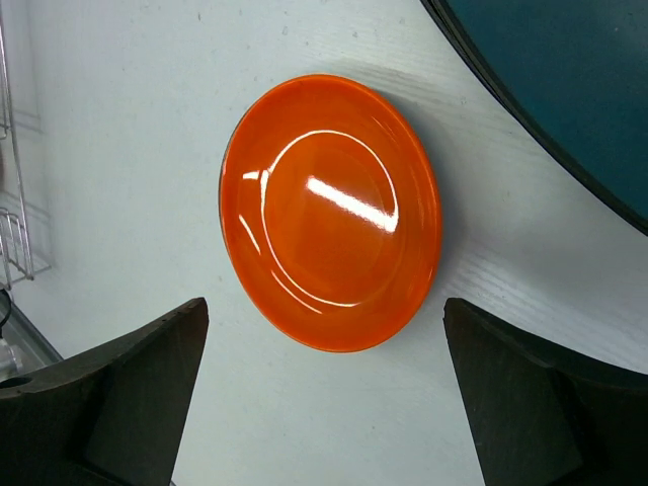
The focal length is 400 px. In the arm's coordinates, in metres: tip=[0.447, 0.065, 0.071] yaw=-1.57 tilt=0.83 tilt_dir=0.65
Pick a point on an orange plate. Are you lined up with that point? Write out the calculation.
Orange plate: pixel (329, 213)
Spot straight below the gripper: (398, 267)
Gap right in the image ≈ -0.045 m
Gap up in the image ≈ 0.024 m
Image right, in the arm's axes = (cos(yaw), sin(yaw)) = (cos(-1.57), sin(-1.57)) = (0.001, -1.000)
Image up, in the arm's axes = (-sin(yaw), cos(yaw)) = (1.000, 0.001)
Move = gap right × image right + gap up × image up = -0.045 × (0.001, -1.000) + 0.024 × (1.000, 0.001) = (0.024, 0.045) m
Goal = tip + move = (0.447, 0.065) + (0.024, 0.045) = (0.471, 0.110) m
Length of the move = √(0.024² + 0.045²) = 0.051 m
Lined up (within 0.02 m)? 0.051 ≥ 0.02, so no
